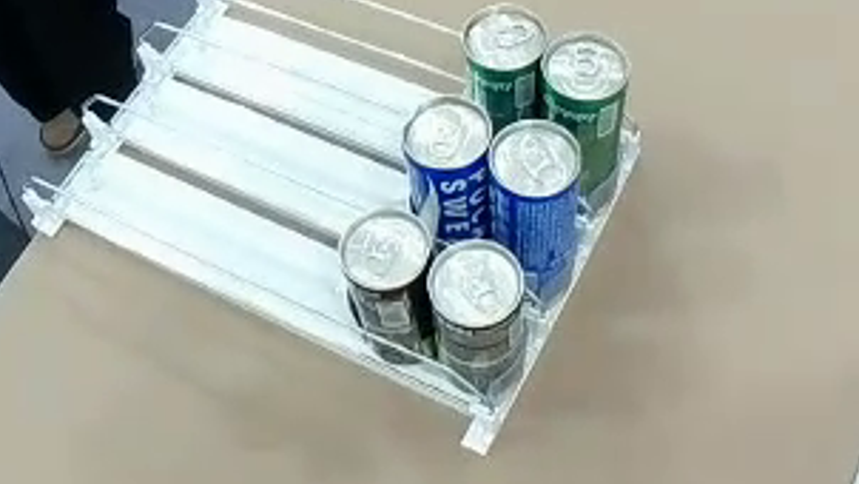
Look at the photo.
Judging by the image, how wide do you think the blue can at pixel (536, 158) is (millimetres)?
Roughly 49 mm.
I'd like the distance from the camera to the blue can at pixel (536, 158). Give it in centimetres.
55.8 cm, roughly.
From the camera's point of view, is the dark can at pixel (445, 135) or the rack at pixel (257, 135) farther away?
It would be the rack.
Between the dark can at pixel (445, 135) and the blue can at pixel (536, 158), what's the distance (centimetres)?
Estimated: 5.4 cm.
